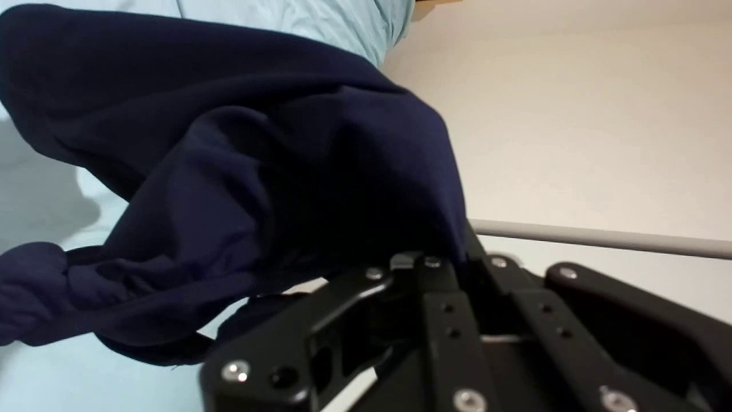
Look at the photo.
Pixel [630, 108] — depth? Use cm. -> Around 124.9 centimetres.
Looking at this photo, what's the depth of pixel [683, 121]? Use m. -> Maybe 1.153 metres.
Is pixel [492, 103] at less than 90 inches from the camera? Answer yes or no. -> yes
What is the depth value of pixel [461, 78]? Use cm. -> It's roughly 167.4 centimetres from the lens.
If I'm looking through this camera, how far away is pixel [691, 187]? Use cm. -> Depth: 106.3 centimetres.
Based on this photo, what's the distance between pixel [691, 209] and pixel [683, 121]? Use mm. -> Just about 273 millimetres.
